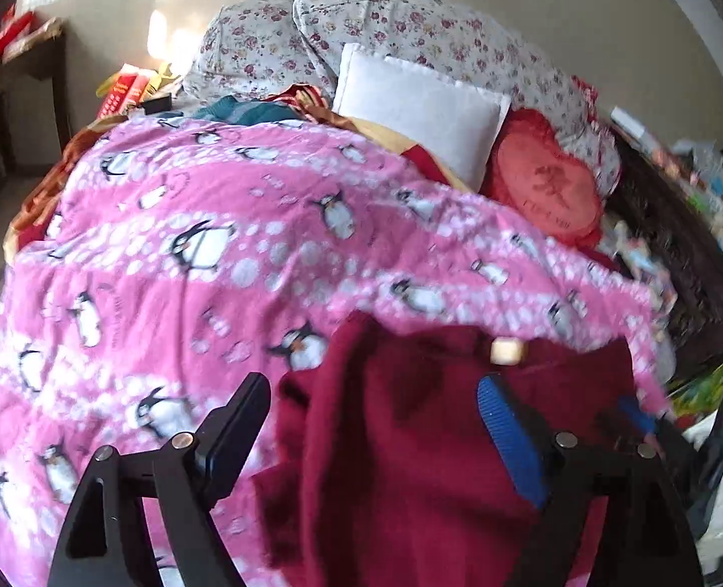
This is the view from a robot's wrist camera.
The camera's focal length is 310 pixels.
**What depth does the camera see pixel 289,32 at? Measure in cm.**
51.8

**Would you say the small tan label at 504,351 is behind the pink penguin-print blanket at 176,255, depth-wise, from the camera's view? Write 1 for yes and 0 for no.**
1

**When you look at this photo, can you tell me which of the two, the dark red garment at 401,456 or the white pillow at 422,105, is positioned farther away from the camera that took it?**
white pillow

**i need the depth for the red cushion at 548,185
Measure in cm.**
63.2

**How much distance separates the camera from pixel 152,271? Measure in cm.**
19.3

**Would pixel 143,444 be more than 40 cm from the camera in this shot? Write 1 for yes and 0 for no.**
0

